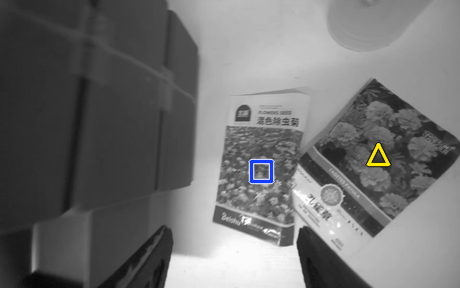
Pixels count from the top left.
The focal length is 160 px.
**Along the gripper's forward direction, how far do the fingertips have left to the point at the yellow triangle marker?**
The approach depth from the fingertips to the point at the yellow triangle marker is about 9.6 cm.

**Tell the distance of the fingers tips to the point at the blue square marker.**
Measured at the fingertips, my distance to the point at the blue square marker is 11.7 cm.

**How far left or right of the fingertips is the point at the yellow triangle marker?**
The TCP must translate sideways to align with the point at the yellow triangle marker, by 16.6 cm to the right.

